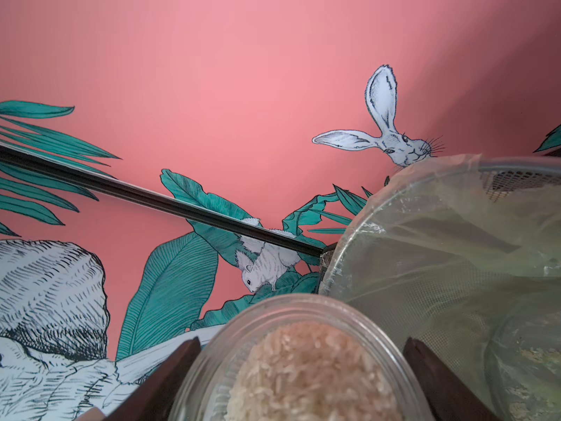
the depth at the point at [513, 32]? About 0.23 m
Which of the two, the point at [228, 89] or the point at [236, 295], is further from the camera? The point at [236, 295]
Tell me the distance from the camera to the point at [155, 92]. About 0.41 m
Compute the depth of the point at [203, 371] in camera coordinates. About 0.08 m
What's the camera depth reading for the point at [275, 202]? About 0.64 m
